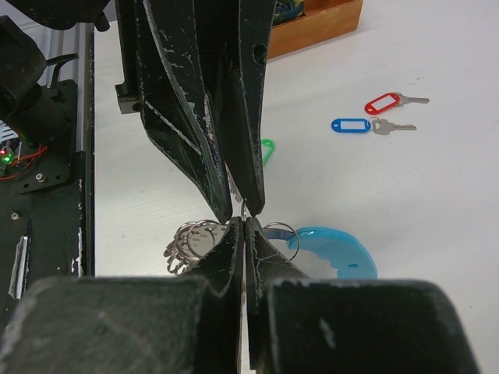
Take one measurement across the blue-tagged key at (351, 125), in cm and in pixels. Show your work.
Real size ≈ 4.8 cm
Opposite edges: (331, 125), (370, 125)
Size in the image = 370 - 331 = 39 px
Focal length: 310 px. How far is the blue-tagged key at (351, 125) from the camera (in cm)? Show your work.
Distance from the camera = focal length * real size / size in the image = 310 * 4.8 / 39 = 38.2 cm
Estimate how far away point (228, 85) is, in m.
0.149
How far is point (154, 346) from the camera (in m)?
0.030
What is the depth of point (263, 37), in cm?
14.3
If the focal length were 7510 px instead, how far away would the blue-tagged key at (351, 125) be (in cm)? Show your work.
Distance from the camera = focal length * real size / size in the image = 7510 * 4.8 / 39 = 924.3 cm
